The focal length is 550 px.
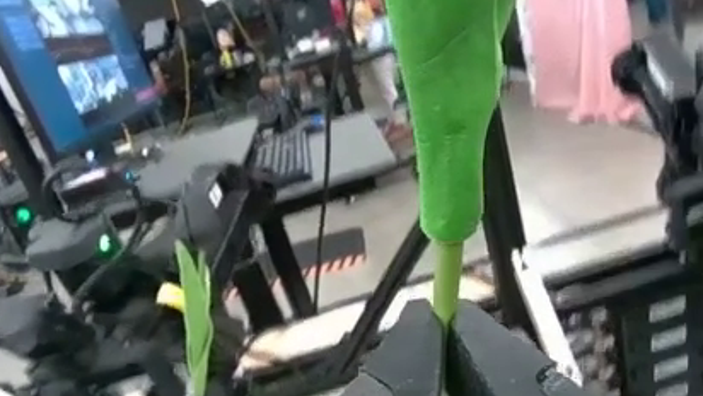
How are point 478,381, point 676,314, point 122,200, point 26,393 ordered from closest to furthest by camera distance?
point 478,381 → point 26,393 → point 676,314 → point 122,200

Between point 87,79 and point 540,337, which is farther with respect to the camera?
point 87,79

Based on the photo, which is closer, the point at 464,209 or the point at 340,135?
the point at 464,209

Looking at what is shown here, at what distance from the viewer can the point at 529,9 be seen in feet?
12.452

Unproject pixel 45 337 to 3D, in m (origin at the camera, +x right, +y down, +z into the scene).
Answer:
(-0.227, 0.104, 0.419)

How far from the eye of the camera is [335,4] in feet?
11.282

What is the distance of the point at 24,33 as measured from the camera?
3.690ft

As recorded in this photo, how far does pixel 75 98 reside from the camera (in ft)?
4.080

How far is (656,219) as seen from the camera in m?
2.262

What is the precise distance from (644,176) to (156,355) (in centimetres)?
274.7

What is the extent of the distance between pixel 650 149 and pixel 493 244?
109.92 inches

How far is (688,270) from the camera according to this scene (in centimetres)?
60.6

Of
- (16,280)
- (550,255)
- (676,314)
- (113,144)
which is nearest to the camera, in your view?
(676,314)

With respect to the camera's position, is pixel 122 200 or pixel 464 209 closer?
pixel 464 209

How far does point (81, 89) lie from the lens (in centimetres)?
127.6

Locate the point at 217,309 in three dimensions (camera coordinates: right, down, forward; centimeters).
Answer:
(-14.6, 12.4, 61.2)

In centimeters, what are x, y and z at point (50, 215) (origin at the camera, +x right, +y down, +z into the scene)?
(-64.9, 4.1, 123.8)

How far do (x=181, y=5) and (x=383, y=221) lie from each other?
9.121ft

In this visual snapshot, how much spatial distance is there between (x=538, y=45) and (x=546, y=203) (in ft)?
5.369

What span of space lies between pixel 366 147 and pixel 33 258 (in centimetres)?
90.6

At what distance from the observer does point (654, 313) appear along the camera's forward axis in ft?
2.024

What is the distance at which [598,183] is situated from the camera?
274.2 cm

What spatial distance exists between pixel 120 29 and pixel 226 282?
1.160 meters
